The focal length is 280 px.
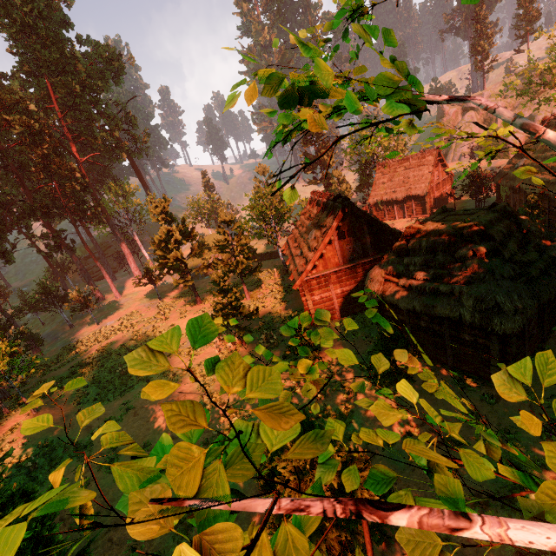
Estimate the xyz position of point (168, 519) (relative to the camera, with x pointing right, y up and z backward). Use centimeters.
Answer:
(-49, -107, -124)

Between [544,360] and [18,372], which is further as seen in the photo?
[18,372]

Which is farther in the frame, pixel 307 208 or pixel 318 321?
pixel 307 208

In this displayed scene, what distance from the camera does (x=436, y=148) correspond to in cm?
3597

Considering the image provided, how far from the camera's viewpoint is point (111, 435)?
180cm

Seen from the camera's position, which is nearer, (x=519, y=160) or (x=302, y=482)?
(x=302, y=482)

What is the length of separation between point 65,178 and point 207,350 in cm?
3421

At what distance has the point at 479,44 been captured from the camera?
57188 millimetres

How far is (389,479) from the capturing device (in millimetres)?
1810

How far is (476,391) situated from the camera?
39.0 ft

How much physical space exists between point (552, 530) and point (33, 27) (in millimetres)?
60304

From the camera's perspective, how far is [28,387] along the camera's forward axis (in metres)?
22.8

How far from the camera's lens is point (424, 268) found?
12719 millimetres

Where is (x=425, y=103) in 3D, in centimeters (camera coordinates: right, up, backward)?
(156, 185, -295)

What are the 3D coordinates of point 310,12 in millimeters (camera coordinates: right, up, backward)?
(8350, 68021, -71250)

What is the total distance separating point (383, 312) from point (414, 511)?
50.5ft

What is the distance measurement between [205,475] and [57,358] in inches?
1418

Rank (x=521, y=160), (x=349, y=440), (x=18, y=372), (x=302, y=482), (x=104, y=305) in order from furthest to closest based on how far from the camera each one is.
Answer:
(x=104, y=305), (x=521, y=160), (x=18, y=372), (x=349, y=440), (x=302, y=482)

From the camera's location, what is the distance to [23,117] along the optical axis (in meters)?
34.2

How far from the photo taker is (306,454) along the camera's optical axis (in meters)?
1.72

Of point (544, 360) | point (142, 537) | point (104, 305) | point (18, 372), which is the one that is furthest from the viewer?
point (104, 305)

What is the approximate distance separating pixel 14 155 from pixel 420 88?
50152 mm

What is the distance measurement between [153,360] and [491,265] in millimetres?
12633
